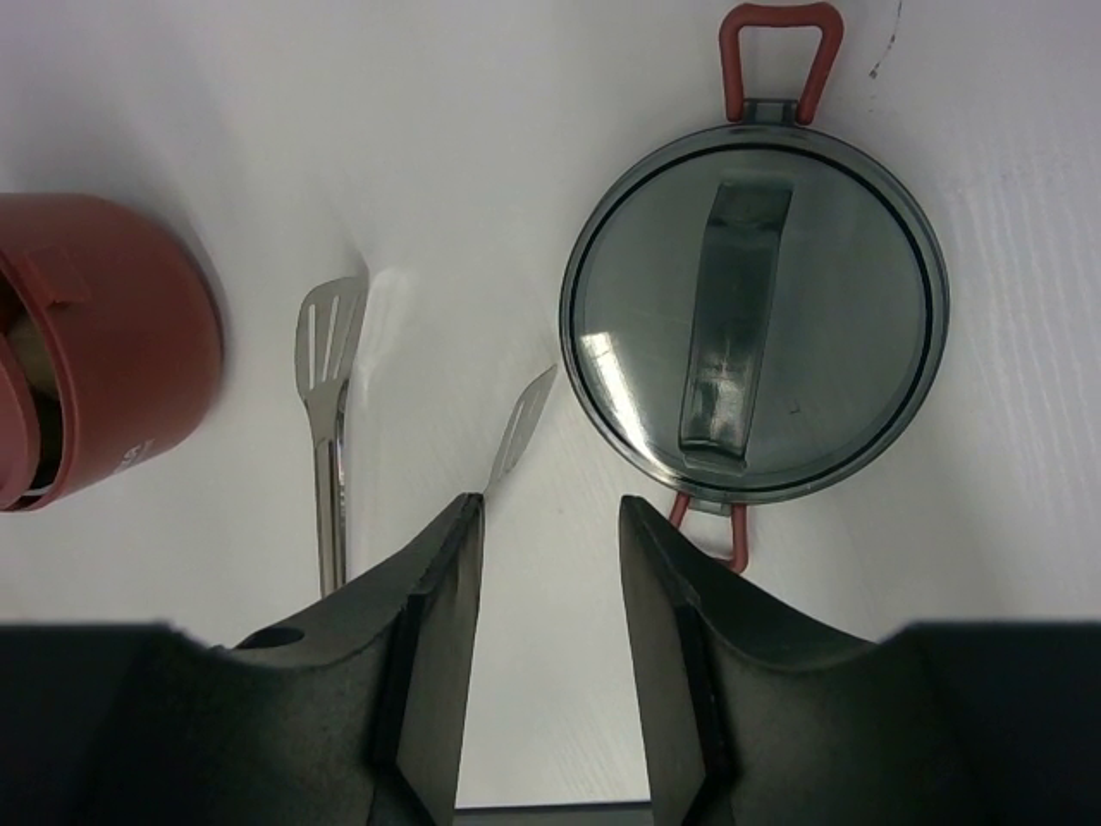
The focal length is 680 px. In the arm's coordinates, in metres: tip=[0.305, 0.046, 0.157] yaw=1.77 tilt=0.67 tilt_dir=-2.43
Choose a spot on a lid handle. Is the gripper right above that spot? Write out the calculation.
Lid handle: at (831, 33)
Spot straight below the gripper: (675, 373)
Gap right in the image ≈ 0.048 m
Gap up in the image ≈ 0.116 m
Image right, in the arm's axes = (cos(yaw), sin(yaw)) = (cos(1.77), sin(1.77)) = (-0.198, 0.980)
Image up, in the arm's axes = (-sin(yaw), cos(yaw)) = (-0.980, -0.198)
Move = gap right * image right + gap up * image up = 0.048 * (-0.198, 0.980) + 0.116 * (-0.980, -0.198) = (-0.123, 0.024) m
New position = tip + move = (0.305, 0.046) + (-0.123, 0.024) = (0.182, 0.070) m
Length of the move = sqrt((-0.123)^2 + 0.024^2) = 0.125 m
Lined up (within 0.02 m)? 0.125 >= 0.02, so no
